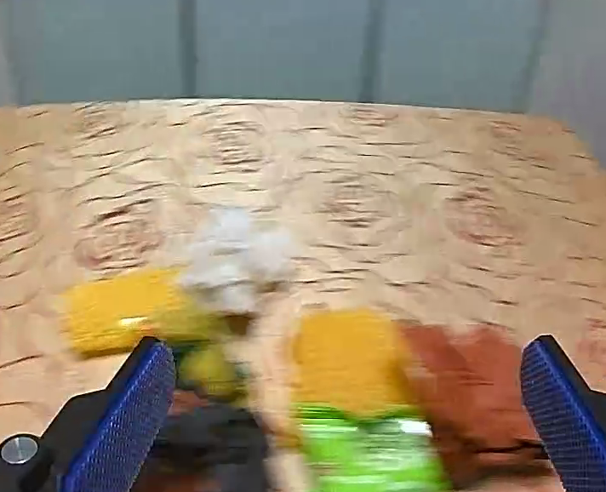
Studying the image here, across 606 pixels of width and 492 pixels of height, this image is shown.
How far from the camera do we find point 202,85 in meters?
0.98

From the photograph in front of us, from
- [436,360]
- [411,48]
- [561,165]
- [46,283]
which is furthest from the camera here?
[411,48]

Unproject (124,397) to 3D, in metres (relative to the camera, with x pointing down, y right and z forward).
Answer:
(0.029, -0.033, 0.092)

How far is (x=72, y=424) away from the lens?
0.271 feet

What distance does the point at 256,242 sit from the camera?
304 mm

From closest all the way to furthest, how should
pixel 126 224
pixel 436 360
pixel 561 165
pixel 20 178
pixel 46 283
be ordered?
pixel 436 360 < pixel 46 283 < pixel 126 224 < pixel 20 178 < pixel 561 165

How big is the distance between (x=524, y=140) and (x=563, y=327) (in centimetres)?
24.3

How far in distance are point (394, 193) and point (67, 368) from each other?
261mm

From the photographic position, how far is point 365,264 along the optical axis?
0.33 meters

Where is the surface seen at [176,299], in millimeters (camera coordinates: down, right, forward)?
(29, -68, 277)

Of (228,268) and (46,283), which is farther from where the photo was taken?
(46,283)

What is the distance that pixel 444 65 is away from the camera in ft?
3.39

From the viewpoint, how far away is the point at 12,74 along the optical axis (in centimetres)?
89.6

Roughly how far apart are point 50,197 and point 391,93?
838 mm

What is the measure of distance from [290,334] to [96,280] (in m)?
0.13

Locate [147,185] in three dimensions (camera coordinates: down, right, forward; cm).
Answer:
(-4.5, -11.9, 38.7)

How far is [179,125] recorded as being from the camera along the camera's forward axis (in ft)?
1.50

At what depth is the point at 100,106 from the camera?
0.48 metres

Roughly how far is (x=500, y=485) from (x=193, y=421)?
150mm

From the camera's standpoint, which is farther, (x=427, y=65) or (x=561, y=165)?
(x=427, y=65)

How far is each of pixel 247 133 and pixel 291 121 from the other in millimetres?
47

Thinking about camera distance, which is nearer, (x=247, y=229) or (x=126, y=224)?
(x=247, y=229)

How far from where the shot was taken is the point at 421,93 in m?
1.07
